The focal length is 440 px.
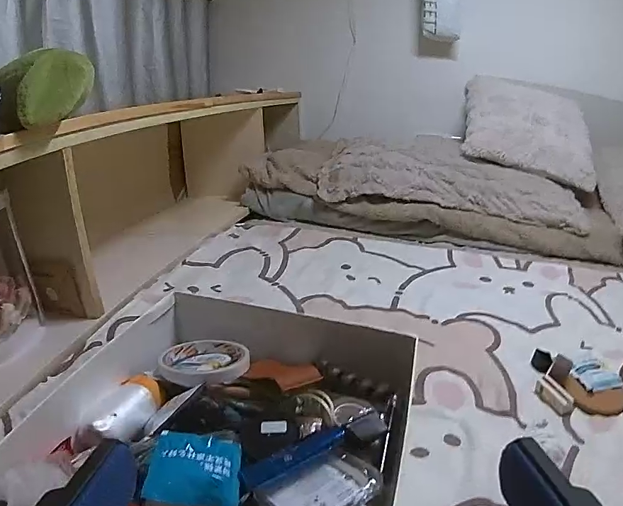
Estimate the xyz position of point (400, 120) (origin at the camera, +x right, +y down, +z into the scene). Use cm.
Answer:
(28.5, -43.8, 135.4)

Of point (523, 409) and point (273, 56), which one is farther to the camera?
point (273, 56)

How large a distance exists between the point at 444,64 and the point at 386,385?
118.7 centimetres

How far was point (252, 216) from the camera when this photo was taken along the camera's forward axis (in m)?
1.10

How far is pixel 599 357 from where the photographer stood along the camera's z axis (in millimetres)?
534

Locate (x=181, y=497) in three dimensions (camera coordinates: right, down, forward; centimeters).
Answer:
(-8.5, 15.5, 24.0)

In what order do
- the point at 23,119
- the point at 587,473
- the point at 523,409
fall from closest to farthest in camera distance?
1. the point at 587,473
2. the point at 23,119
3. the point at 523,409

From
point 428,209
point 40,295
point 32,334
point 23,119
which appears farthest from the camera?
point 428,209

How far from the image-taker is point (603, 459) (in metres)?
0.36

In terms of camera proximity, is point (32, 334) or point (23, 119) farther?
point (32, 334)

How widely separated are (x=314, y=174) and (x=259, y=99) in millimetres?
254

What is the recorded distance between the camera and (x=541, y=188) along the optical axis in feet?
3.24

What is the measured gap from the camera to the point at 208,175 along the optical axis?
1.20m

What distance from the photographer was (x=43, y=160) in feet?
1.59

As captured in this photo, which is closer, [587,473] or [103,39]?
[587,473]

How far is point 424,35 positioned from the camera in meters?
1.23

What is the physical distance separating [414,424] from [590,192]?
3.043 feet

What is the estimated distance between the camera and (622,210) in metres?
0.93

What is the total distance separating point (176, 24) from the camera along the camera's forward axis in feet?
3.78

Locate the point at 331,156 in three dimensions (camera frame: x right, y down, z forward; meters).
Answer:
(0.050, -0.250, 1.106)

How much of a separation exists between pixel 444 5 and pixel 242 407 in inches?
48.27

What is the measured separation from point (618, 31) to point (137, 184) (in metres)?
1.52

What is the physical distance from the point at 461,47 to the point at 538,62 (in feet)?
0.82
